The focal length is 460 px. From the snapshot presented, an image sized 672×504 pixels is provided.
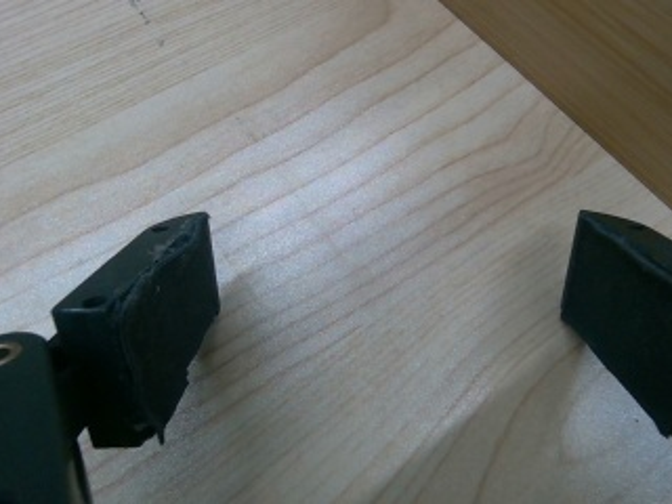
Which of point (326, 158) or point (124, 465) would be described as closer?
point (124, 465)

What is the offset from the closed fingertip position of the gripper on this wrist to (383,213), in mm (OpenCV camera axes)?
(1, -5, 2)

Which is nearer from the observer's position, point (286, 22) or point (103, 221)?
point (103, 221)

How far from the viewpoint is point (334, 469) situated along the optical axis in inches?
3.43

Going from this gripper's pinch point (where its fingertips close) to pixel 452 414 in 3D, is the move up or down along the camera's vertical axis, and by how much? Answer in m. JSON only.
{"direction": "down", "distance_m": 0.037}

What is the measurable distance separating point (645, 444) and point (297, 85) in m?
0.118

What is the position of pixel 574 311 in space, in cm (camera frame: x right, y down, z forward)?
(4.9, 1.2, 9.1)

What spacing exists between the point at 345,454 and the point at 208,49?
0.378 ft

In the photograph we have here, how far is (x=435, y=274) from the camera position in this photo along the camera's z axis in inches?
4.04

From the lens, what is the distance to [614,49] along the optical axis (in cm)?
9.8

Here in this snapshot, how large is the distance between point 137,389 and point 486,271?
7.4 centimetres

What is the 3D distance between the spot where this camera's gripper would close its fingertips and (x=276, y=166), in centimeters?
3.2

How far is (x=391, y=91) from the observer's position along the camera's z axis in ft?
0.412

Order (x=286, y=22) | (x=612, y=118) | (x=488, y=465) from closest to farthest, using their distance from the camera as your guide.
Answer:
(x=488, y=465) < (x=612, y=118) < (x=286, y=22)

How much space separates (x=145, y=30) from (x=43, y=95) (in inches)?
1.36

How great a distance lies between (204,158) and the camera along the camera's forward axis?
0.118m

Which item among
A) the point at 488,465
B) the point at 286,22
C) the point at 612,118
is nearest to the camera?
the point at 488,465

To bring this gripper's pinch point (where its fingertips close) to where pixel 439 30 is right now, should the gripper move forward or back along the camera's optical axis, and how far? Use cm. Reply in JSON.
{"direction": "forward", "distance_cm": 2.8}

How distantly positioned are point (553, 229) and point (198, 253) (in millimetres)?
80

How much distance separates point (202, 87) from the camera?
0.128 meters

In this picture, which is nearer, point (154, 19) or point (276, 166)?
point (276, 166)

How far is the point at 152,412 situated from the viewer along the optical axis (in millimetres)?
69

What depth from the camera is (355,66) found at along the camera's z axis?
0.130m

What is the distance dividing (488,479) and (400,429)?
0.74 inches

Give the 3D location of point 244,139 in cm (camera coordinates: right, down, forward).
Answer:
(-2.4, -2.9, 12.0)

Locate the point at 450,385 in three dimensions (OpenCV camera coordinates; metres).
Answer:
(0.024, 0.027, 0.092)

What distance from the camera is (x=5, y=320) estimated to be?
0.102 m
